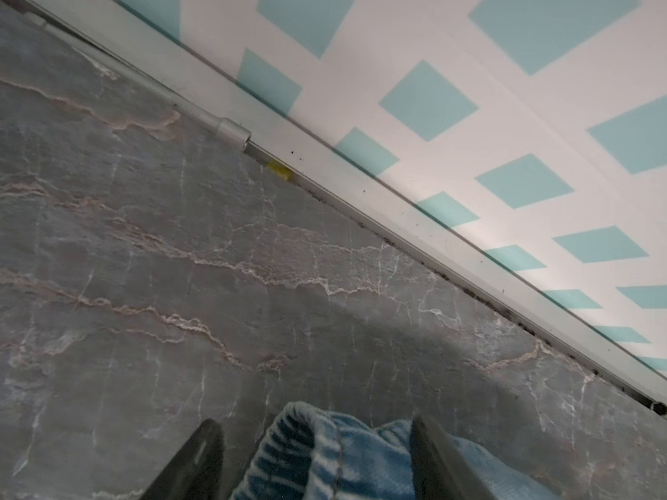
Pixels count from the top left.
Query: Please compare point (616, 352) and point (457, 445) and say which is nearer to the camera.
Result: point (457, 445)
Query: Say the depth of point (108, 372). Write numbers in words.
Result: eleven centimetres
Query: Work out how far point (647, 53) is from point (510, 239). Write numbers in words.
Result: twelve centimetres
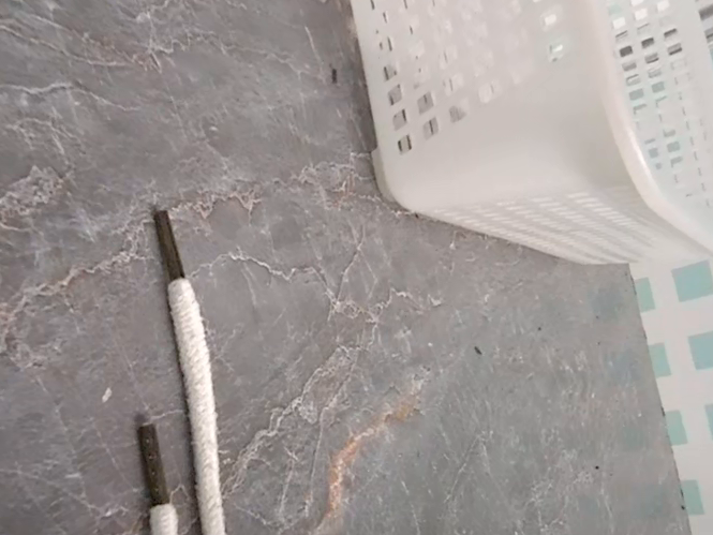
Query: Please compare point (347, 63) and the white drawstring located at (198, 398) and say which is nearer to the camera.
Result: the white drawstring located at (198, 398)
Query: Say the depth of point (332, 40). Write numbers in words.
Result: thirty-one centimetres
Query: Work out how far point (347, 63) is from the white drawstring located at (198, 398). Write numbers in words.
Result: seventeen centimetres
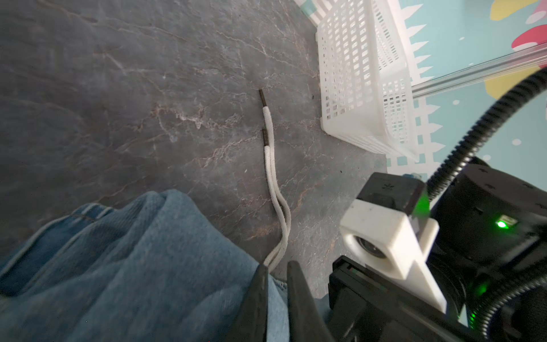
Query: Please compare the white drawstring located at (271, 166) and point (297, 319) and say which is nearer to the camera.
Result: point (297, 319)
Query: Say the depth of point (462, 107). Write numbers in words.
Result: fifty-seven centimetres
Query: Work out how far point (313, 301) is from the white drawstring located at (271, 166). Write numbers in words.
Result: thirteen centimetres
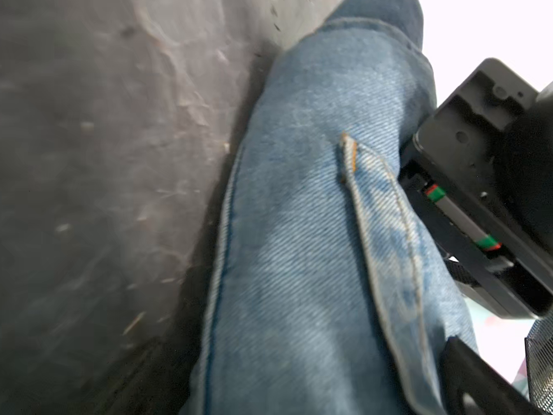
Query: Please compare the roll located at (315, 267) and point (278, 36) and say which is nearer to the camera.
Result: the roll located at (315, 267)
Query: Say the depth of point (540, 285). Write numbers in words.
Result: ten centimetres
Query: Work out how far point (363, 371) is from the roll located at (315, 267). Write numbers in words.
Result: three centimetres
